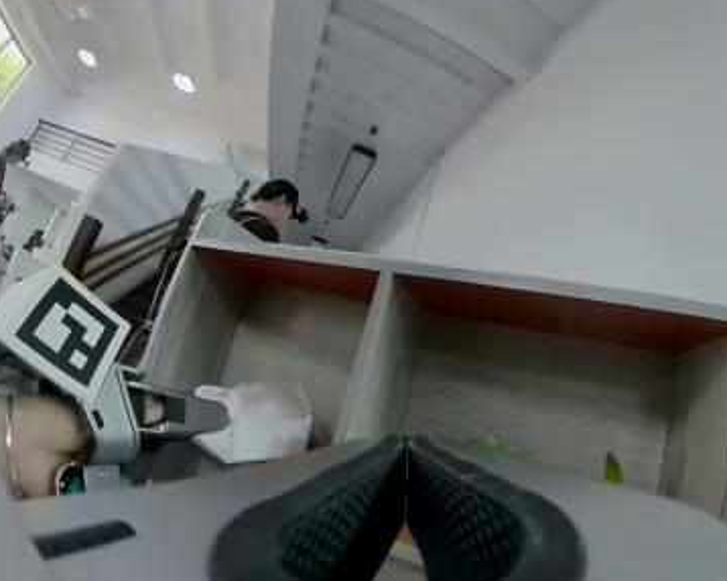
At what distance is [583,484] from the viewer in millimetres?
62

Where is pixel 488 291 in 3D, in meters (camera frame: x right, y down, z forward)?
(0.101, 0.001, 0.236)

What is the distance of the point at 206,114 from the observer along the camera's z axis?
430.8 cm

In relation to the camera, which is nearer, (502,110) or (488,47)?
(488,47)

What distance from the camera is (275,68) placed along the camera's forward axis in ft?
5.439

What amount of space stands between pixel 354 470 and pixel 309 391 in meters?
0.339

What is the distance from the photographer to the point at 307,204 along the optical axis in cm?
358.4

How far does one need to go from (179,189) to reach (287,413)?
4412 millimetres

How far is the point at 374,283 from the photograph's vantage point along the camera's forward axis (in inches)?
12.14

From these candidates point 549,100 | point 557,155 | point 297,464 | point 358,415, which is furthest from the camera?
point 549,100

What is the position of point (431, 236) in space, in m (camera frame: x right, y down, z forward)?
(0.404, -0.326, 1.792)

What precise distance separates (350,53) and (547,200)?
1.544m

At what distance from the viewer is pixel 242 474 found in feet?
0.258

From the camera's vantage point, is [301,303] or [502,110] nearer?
[301,303]

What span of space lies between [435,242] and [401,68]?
1.091m

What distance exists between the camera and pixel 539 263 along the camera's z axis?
0.814 metres

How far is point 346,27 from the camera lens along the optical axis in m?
1.451

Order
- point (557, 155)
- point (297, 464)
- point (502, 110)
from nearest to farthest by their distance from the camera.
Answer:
point (297, 464) → point (557, 155) → point (502, 110)

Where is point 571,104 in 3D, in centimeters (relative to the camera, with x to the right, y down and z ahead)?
(73.2, -68.9, 85.5)

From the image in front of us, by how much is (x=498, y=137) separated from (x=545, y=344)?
1430 millimetres

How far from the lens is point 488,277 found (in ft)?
0.734

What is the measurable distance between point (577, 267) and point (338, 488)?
0.814 metres

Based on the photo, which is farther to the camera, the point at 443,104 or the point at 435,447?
the point at 443,104
